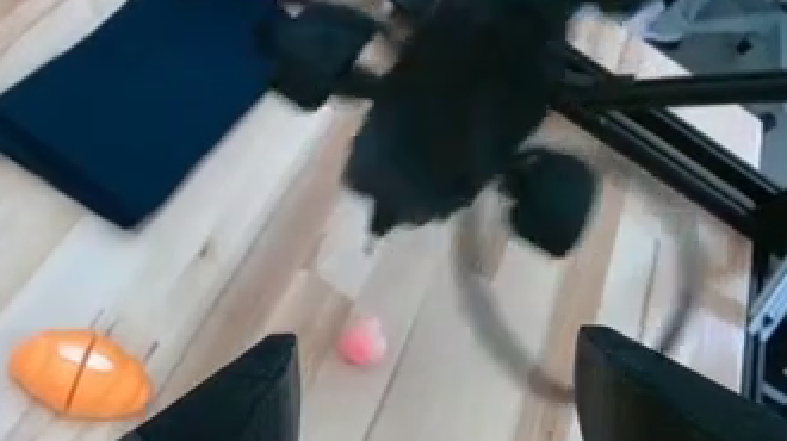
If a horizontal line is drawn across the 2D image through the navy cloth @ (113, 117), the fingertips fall below it.
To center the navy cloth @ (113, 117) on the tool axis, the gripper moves 0.176 m left and 0.049 m down.
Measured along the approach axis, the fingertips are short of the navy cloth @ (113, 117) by 0.407 m.
